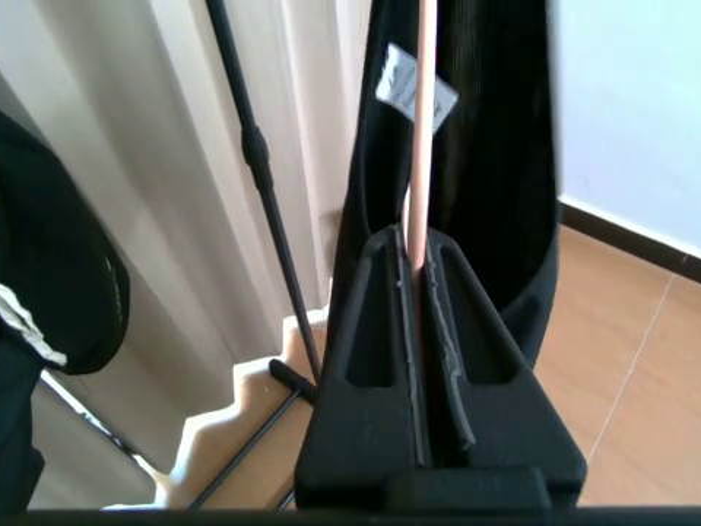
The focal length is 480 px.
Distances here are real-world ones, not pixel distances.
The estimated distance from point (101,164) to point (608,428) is 121.8 cm.
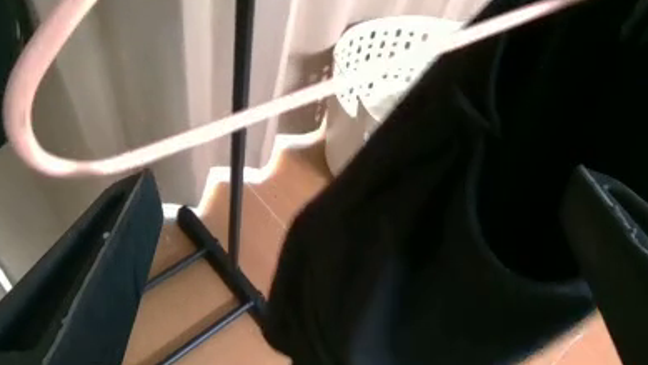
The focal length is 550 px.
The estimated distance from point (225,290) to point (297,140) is 44.4 cm.
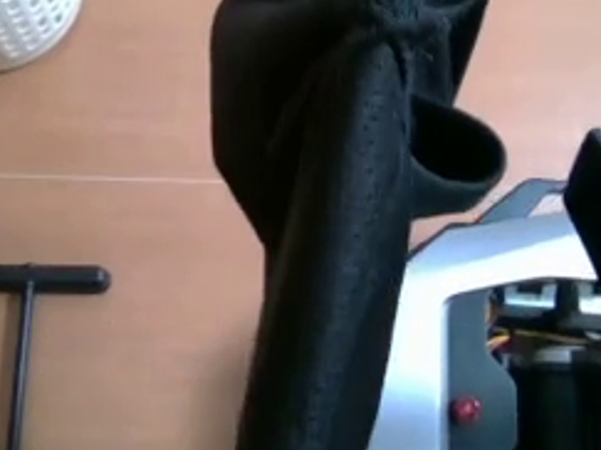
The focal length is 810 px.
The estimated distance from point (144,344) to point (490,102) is 69.0 cm.
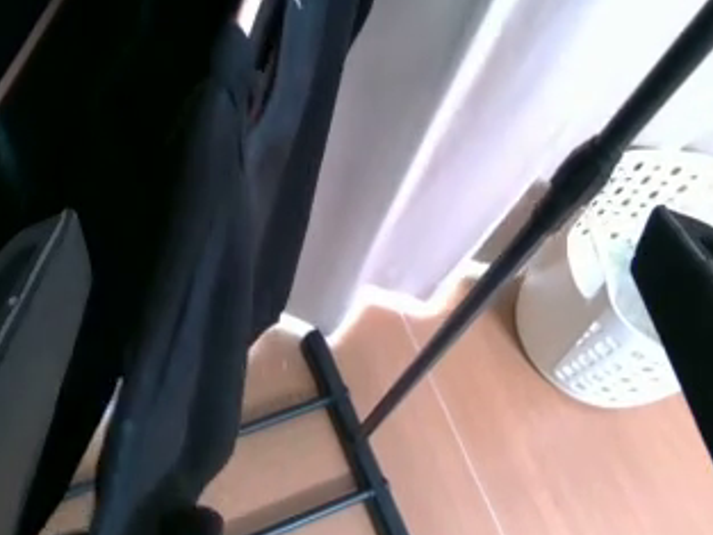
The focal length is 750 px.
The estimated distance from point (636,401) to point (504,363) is 22.6 cm.
